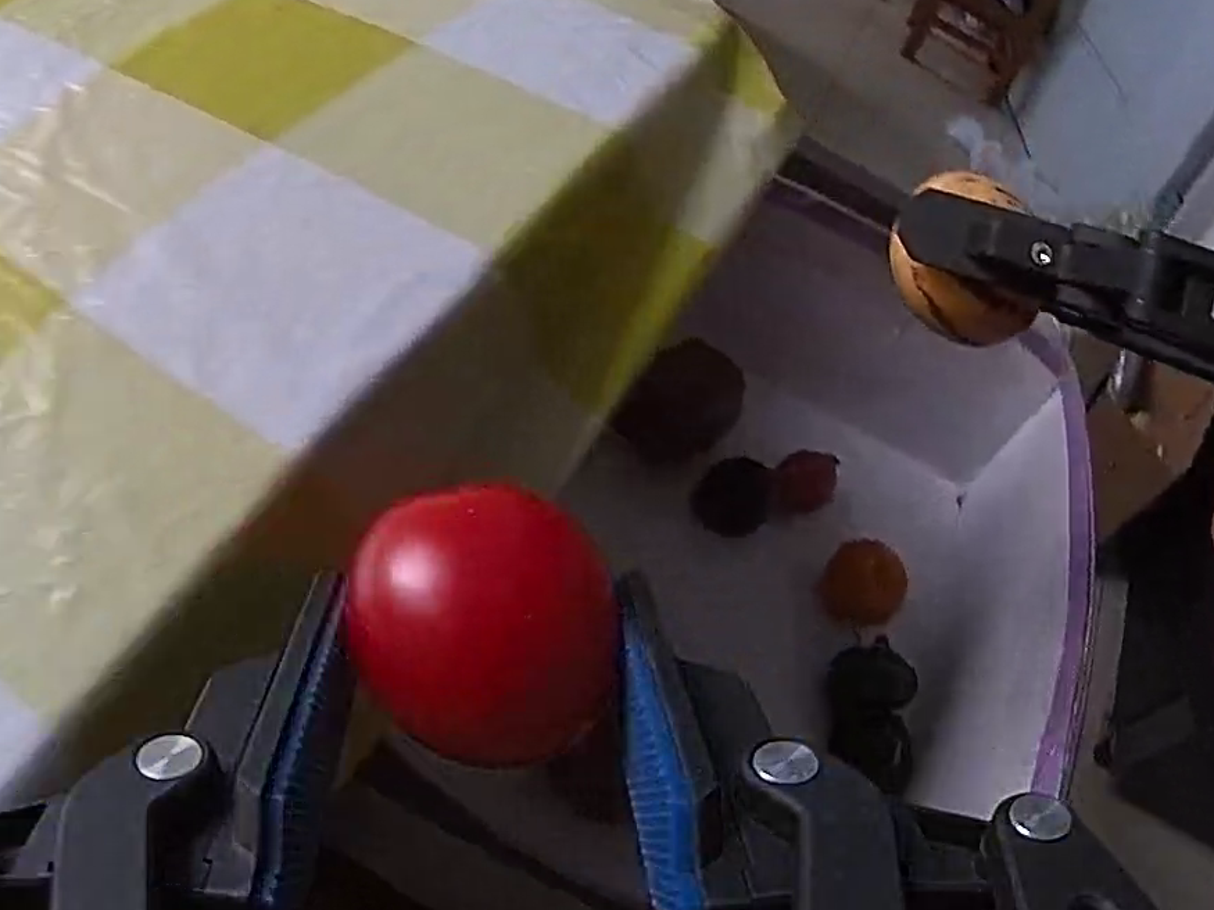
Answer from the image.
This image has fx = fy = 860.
How far is the red tomato seen at (477, 617) from me, looking through this camera in cm? Leave out the unit. 9.6
In this image, is the red tomato seen at (477, 617) narrower than 1 cm? Answer yes or no. no
